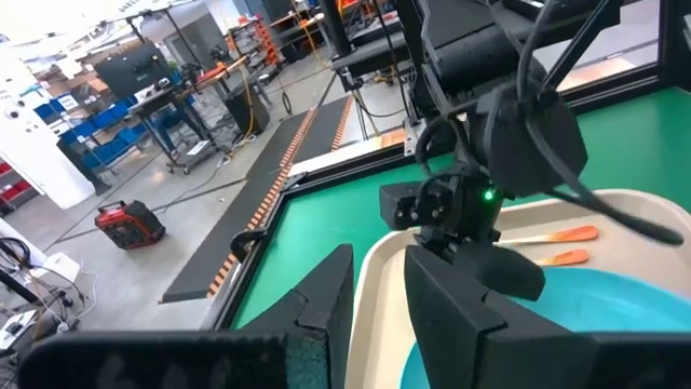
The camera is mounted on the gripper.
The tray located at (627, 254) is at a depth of 39.5 cm.
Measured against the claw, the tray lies right.
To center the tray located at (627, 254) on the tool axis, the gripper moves 30.8 cm right and 14.0 cm down.
